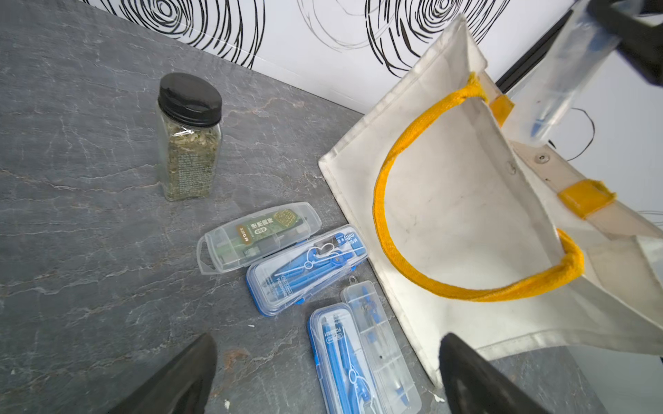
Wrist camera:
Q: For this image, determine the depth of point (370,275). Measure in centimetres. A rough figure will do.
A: 31 centimetres
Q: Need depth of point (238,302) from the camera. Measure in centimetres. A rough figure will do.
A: 21 centimetres
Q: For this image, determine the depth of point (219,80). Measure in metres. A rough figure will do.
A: 0.36 metres
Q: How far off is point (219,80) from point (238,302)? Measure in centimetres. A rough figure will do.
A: 32 centimetres
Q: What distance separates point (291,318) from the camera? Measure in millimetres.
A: 230 millimetres
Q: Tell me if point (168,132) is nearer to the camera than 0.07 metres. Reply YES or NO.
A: NO
